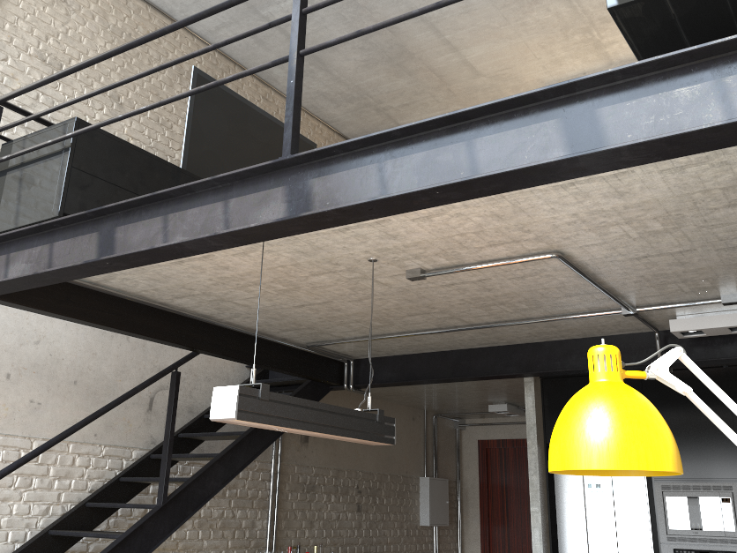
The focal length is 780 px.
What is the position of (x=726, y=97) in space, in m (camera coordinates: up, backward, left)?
(0.46, -1.99, -0.93)

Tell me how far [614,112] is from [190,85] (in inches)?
128

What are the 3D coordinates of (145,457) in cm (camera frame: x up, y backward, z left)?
(-125, -557, 155)

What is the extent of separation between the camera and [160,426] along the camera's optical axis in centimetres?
599

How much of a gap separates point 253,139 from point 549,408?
3.32m

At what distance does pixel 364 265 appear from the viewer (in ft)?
12.8

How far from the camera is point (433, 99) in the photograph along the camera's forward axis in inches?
311

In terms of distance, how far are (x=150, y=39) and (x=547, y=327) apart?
10.00ft

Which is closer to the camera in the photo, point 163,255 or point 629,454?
point 629,454

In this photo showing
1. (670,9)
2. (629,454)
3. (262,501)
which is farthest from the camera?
(262,501)

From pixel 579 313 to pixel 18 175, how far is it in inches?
126

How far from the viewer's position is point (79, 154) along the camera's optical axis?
369cm

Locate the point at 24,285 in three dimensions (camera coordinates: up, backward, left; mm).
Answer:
(-39, -3549, 1566)

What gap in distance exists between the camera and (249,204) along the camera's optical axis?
2.85 m

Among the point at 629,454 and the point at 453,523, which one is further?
the point at 453,523

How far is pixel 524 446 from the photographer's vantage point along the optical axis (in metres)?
9.68

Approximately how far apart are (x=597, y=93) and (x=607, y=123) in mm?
106

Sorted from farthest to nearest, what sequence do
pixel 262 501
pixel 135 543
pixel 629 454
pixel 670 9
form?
pixel 262 501
pixel 135 543
pixel 670 9
pixel 629 454

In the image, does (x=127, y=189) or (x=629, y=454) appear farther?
(x=127, y=189)

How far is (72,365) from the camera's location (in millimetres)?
5394

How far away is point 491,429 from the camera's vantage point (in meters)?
9.97

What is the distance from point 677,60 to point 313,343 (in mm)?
3989

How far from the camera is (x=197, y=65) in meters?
6.83
